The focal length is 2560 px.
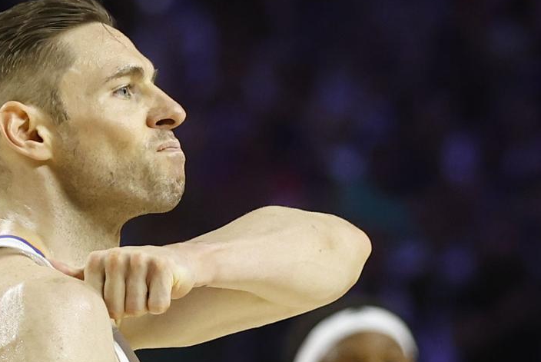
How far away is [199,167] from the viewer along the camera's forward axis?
14987mm

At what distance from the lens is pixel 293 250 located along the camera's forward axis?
4.95 meters

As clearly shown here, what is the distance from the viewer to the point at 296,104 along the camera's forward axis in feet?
51.8

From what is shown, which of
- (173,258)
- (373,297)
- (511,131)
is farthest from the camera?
(511,131)

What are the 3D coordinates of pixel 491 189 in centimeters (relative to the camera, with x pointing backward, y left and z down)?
(-1508, -130, 5)

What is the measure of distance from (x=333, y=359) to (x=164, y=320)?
3573 mm

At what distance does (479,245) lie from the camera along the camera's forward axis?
1392 cm

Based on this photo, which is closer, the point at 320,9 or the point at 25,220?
the point at 25,220

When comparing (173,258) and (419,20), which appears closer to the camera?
(173,258)

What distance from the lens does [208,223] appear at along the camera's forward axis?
14.0 metres

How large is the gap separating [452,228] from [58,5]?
370 inches

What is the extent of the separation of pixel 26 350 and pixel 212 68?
41.4 feet

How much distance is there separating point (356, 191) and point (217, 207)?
2.83 feet

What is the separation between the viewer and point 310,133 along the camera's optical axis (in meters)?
15.4

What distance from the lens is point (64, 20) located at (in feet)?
16.4

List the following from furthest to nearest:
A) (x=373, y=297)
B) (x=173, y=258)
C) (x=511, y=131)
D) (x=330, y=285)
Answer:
(x=511, y=131)
(x=373, y=297)
(x=330, y=285)
(x=173, y=258)

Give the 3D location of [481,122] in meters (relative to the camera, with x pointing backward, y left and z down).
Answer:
(-15.80, -1.30, -0.36)

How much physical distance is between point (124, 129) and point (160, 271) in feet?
2.71

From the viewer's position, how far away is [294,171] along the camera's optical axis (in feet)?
48.7

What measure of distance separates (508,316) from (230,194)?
198cm

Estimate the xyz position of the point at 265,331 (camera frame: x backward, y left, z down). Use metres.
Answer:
(-13.01, 0.03, 0.77)

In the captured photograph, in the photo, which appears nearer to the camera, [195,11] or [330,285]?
[330,285]

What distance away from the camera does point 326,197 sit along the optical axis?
572 inches
